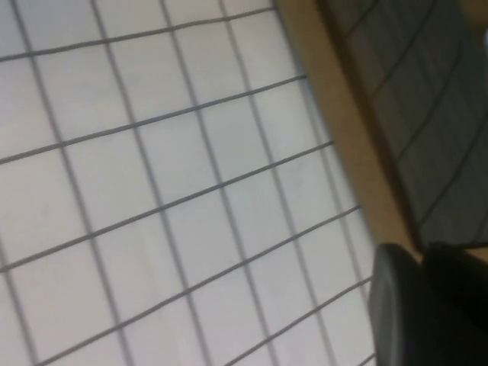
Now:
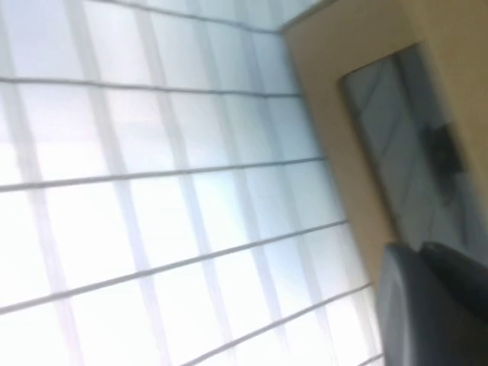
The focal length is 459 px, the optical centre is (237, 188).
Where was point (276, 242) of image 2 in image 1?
[248, 179]
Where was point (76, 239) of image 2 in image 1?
[28, 210]
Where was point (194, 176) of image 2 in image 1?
[146, 128]
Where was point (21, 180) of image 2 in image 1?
out of view
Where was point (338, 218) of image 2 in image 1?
[324, 141]
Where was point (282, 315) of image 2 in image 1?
[260, 248]
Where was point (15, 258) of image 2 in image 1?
out of view
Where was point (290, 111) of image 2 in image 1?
[257, 35]
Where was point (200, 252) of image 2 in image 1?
[161, 202]
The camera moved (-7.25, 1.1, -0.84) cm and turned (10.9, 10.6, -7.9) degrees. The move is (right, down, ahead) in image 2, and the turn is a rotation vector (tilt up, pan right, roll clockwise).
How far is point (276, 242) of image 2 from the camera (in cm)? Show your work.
Match in image 1: (248, 179)
Lens distortion: small
With the camera's turn undone = (248, 179) rotated by (-10.9, -10.6, 7.9) degrees = (157, 263)
Shift in x = 157 - 276 = -119 px
Pixels from centre = 157 - 237 = -80 px
Depth = (focal length * move right - pixels from centre * move ahead) / shift = (459 * (-7.25) - (-80) * (-0.84)) / (-119) = (-3327.75 - 67.2) / (-119) = -3394.95 / (-119) = 28.5 cm
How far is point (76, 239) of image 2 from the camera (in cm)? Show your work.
Match in image 1: (28, 210)
Lens distortion: small
With the camera's turn undone = (28, 210) rotated by (-10.9, -10.6, 7.9) degrees = (-100, 267)
Shift in x = -100 - 76 = -176 px
Pixels from centre = -100 - 237 = -337 px
Depth = (focal length * move right - pixels from centre * move ahead) / shift = (459 * (-7.25) - (-337) * (-0.84)) / (-176) = (-3327.75 - 283.08) / (-176) = -3610.83 / (-176) = 20.5 cm
